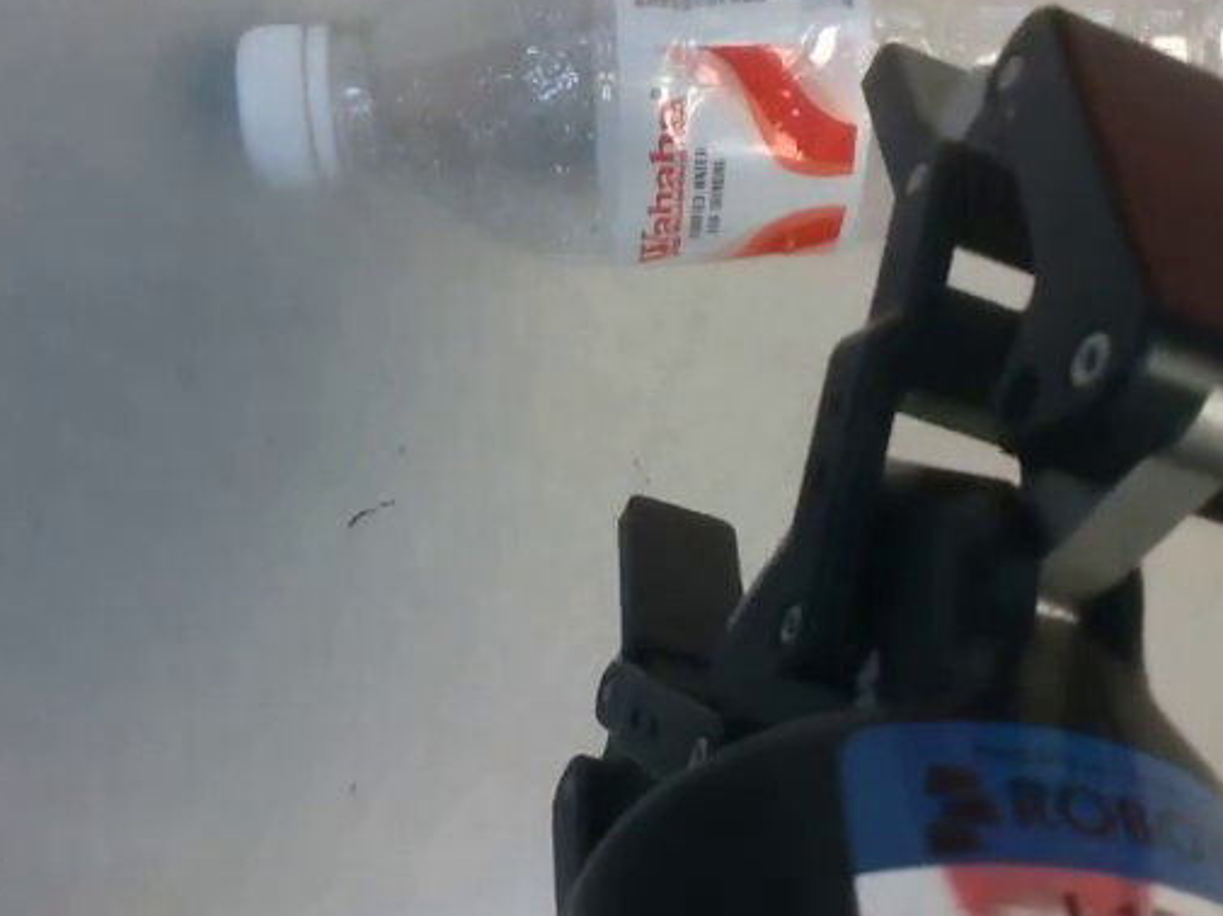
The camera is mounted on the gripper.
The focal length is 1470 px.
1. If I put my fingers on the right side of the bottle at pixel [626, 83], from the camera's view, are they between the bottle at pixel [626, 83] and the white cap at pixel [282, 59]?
No
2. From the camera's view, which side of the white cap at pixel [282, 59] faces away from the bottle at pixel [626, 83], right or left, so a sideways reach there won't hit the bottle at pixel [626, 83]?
Left
